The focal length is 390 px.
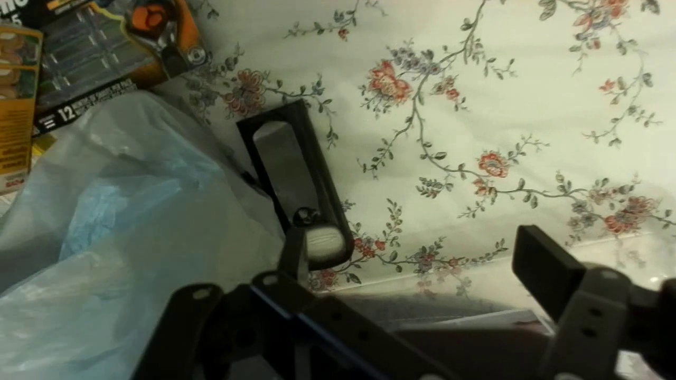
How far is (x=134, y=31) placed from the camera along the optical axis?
0.291m

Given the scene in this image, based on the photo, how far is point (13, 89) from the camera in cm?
28.4

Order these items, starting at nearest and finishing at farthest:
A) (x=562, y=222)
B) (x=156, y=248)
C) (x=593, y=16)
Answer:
(x=156, y=248)
(x=593, y=16)
(x=562, y=222)

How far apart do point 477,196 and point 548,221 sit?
65mm

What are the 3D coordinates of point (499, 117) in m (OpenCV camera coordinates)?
(0.128, -0.061, 0.312)

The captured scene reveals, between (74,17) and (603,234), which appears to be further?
(603,234)

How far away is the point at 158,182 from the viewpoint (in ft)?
0.822

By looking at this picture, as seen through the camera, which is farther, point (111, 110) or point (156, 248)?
point (111, 110)

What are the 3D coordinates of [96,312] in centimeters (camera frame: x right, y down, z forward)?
(-12.2, 6.0, 19.4)

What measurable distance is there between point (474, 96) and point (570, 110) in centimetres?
7.6

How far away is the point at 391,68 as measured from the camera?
306 millimetres

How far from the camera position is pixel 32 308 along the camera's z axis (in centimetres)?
18.3

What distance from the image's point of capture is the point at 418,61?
30.3cm

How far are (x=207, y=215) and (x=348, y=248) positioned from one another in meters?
0.150

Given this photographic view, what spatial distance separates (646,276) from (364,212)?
259 millimetres

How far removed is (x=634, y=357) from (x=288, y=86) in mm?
405

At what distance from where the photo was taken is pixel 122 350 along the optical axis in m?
0.189

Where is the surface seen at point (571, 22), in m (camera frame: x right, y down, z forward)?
(0.172, -0.127, 0.289)

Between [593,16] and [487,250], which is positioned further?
[487,250]

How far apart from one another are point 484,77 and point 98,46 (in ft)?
0.978

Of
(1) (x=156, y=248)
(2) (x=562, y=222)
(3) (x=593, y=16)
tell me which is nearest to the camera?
(1) (x=156, y=248)

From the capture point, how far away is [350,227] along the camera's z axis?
0.351m

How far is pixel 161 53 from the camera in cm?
29.4
